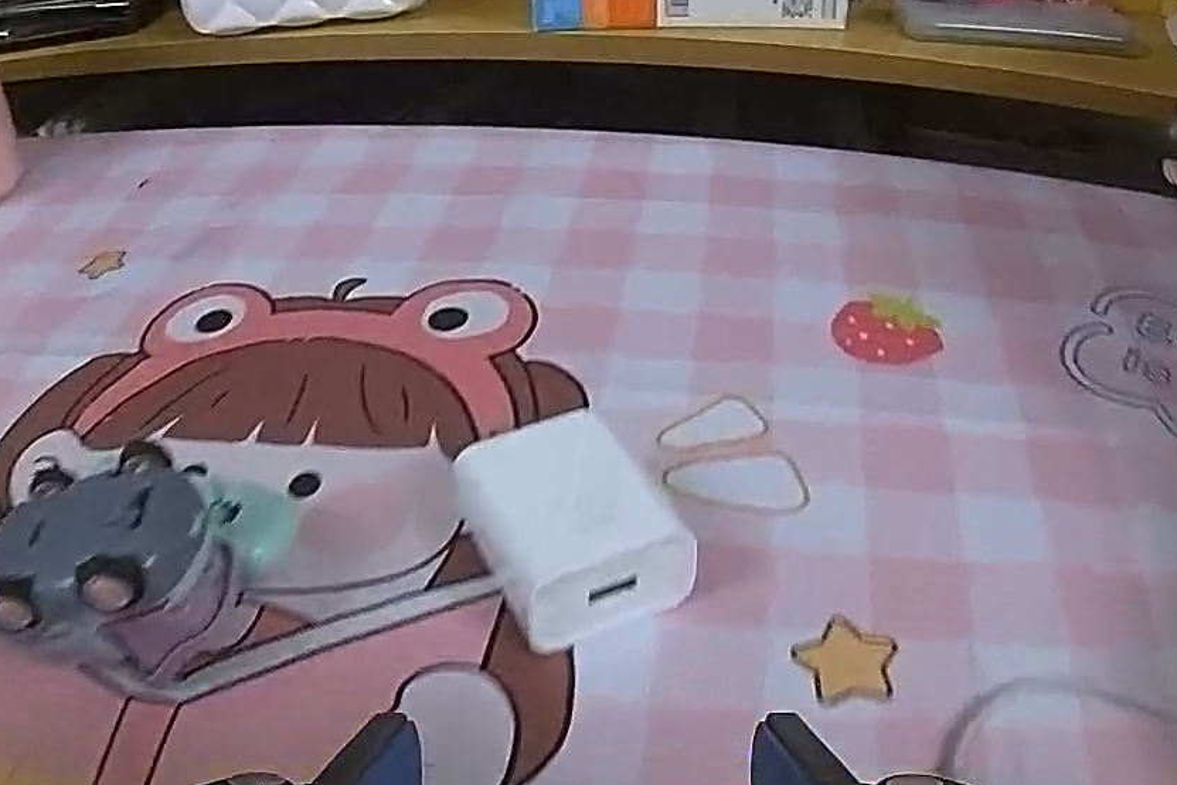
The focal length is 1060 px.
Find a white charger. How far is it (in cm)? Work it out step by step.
Pixel: (582, 543)
Edge pixels: (522, 425), (627, 618)
Apparent size = √((627 - 522)² + (618 - 425)²) = 220 px
Real size ≈ 5.5 cm
Depth = focal length × real size / apparent size = 1060 × 5.5 / 220 = 26.5 cm
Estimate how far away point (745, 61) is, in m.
0.44
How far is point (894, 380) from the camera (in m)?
0.32
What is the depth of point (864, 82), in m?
0.46
